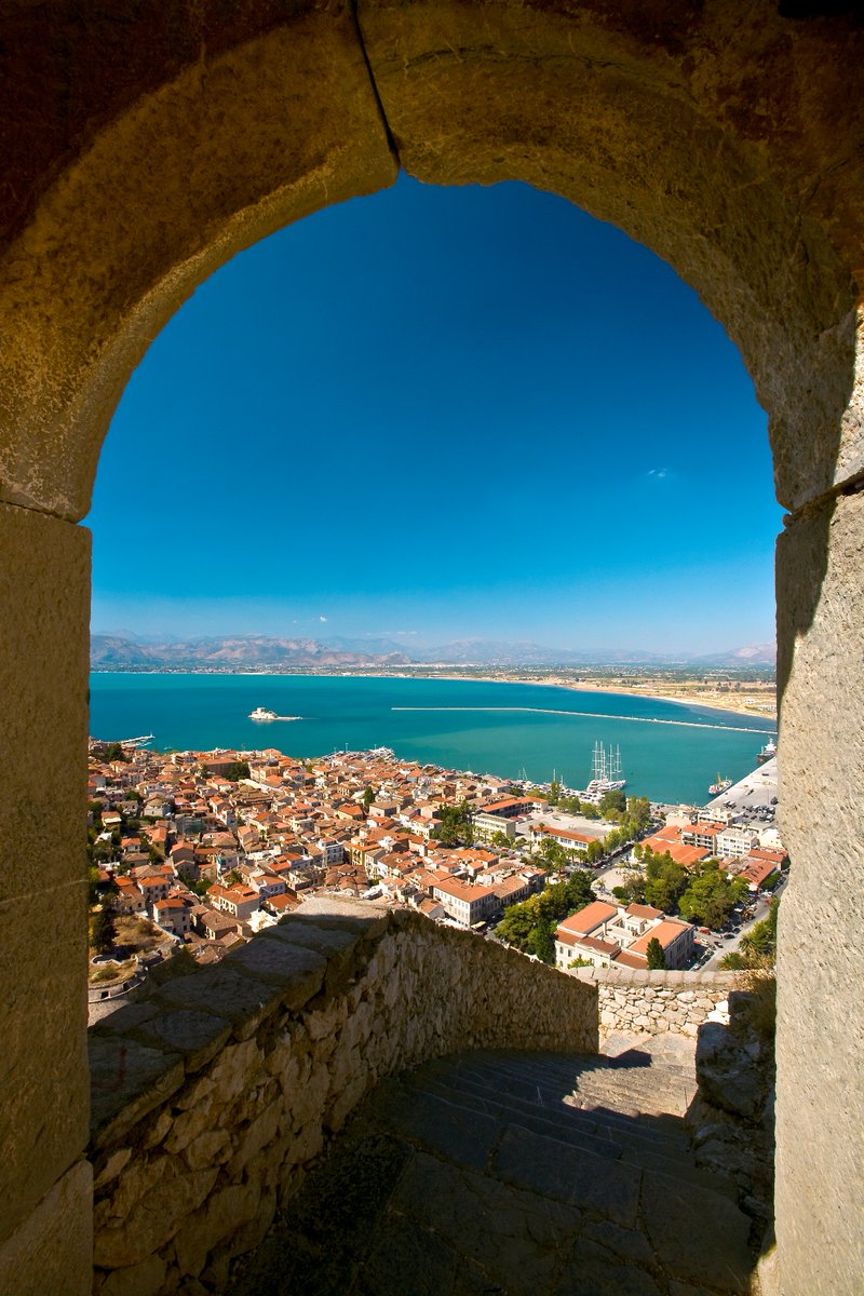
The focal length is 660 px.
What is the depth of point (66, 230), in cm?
227.3
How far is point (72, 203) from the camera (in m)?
2.265
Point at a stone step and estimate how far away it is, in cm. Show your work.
Location: (541, 1123)
Endpoints: (378, 1101), (733, 1184)
Span in the image = √((733 − 378)² + (1184 − 1101)²) = 365 px
Real span ≈ 168.1 cm
Depth = focal length × real span ÷ span in the image = 660 × 168.1 ÷ 365 = 304.0 cm
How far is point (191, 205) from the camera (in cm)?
234.7
